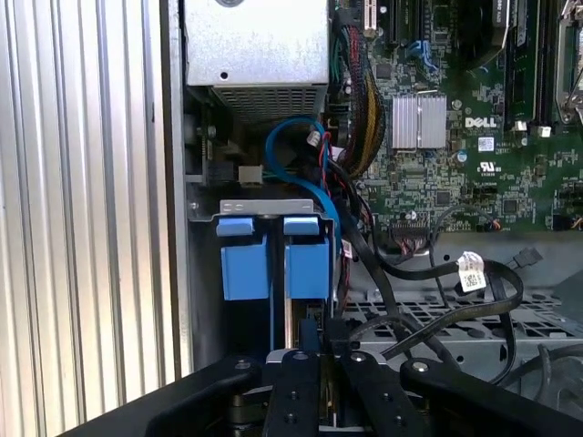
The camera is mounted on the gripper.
Question: What's the range from the camera to the spot at (412, 289)?
(A) 14.8 centimeters
(B) 152.7 centimeters
(C) 70.2 centimeters
(D) 32.2 centimeters
Answer: (D) 32.2 centimeters

Question: What's the z-distance of the spot at (561, 98) from the camera?
(A) 18.7 centimeters
(B) 29.3 centimeters
Answer: (B) 29.3 centimeters

Question: What depth would a depth sensor at the camera report for the spot at (3, 201)?
(A) 64.2 centimeters
(B) 33.2 centimeters
Answer: (B) 33.2 centimeters

Question: ok so the spot at (362, 114) and the spot at (36, 359), which one is further away from the camera in this shot
(A) the spot at (362, 114)
(B) the spot at (36, 359)
Answer: (B) the spot at (36, 359)

Question: How far is the spot at (97, 192) from me, looking through this camera?
(A) 54.1 centimeters
(B) 32.9 centimeters
Answer: (B) 32.9 centimeters

